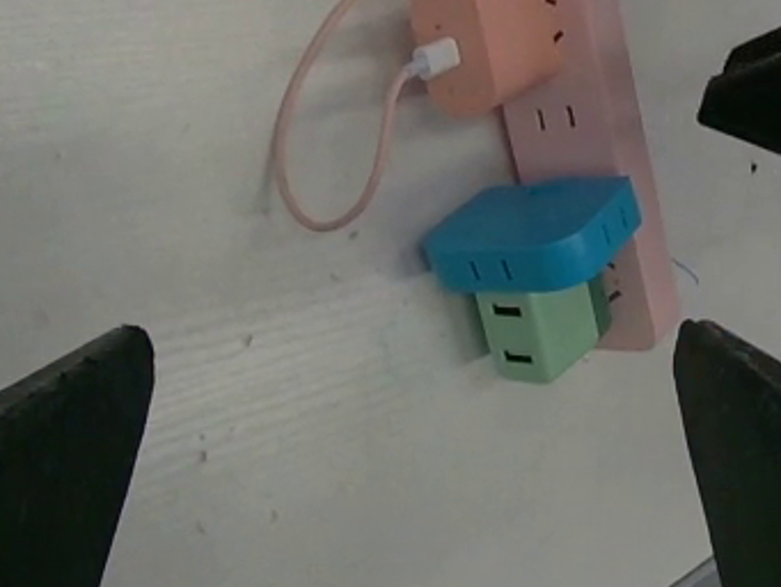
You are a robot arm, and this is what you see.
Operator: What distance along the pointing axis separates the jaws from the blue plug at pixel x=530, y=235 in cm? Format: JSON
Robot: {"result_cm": 10.0}
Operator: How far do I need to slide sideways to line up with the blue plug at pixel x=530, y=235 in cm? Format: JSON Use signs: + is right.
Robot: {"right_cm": 3.0}
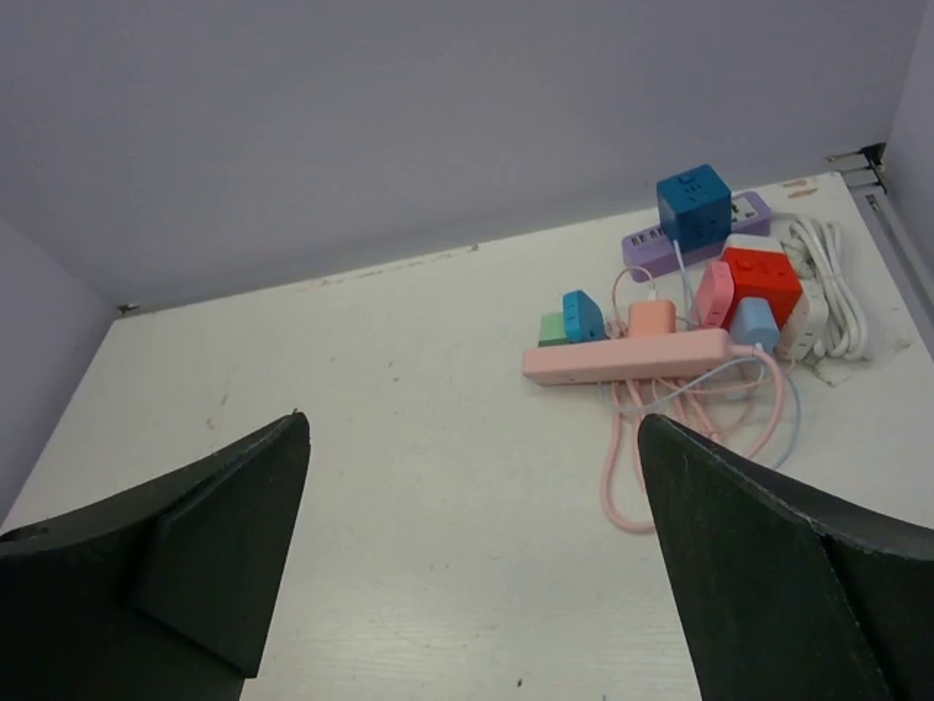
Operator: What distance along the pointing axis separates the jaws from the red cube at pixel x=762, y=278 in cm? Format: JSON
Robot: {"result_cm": 29.6}
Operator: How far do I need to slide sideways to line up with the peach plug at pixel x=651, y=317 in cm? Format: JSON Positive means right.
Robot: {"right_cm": 16.2}
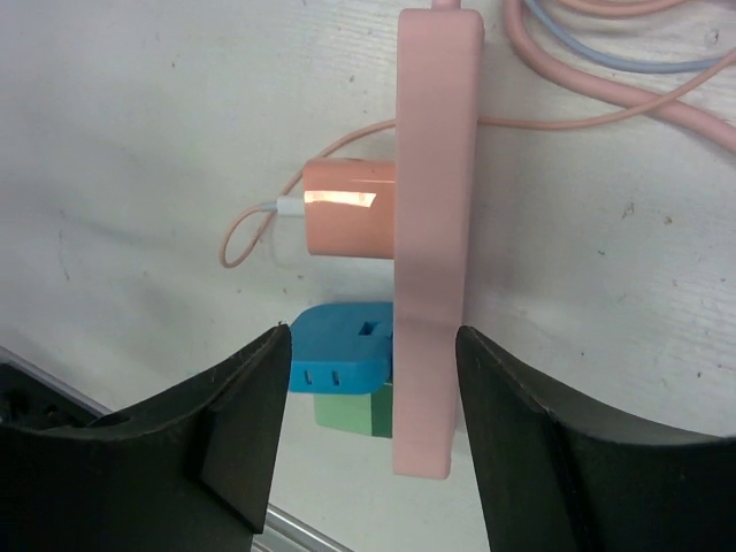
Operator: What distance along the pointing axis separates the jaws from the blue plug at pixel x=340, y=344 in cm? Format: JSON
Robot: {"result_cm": 2.9}
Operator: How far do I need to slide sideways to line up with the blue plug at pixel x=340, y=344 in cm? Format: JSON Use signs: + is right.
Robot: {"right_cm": -1.5}
